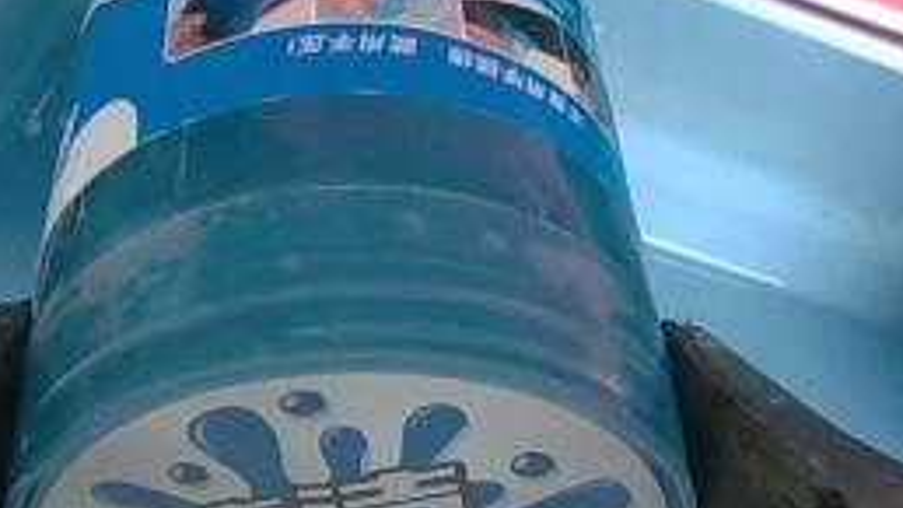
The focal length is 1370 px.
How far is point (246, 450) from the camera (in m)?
0.111
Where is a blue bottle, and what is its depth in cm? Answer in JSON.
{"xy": [341, 362], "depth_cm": 10.4}
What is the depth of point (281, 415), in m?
0.107
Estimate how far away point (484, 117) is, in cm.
12.5
